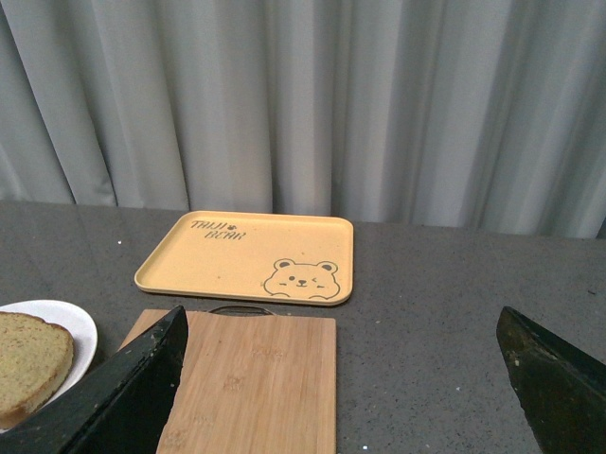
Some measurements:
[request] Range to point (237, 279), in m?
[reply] 0.556 meters
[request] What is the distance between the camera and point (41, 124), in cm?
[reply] 68.2 centimeters
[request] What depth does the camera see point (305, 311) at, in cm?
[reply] 49.6 centimeters
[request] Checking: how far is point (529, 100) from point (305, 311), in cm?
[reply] 48.6 centimeters
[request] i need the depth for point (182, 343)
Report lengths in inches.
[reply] 3.7 inches
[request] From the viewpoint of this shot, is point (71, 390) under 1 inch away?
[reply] no
